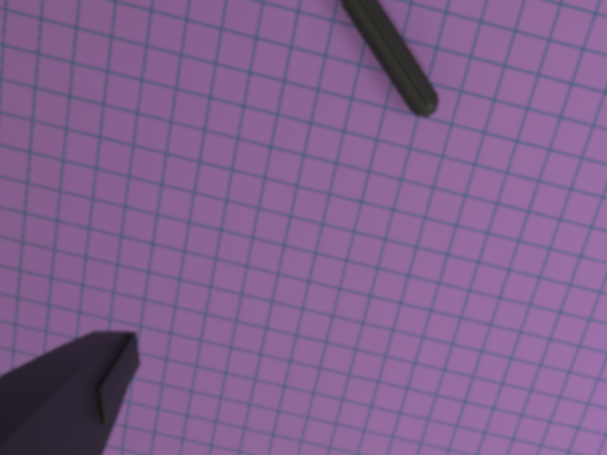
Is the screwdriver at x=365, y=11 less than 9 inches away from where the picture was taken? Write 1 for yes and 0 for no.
0

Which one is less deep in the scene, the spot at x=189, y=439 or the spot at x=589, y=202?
The spot at x=589, y=202.

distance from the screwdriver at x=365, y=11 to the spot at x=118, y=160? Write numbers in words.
Five inches.

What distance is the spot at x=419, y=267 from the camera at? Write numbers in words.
Sixteen inches.

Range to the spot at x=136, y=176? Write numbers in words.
Sixteen inches.

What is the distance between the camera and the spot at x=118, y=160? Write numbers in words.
Sixteen inches.

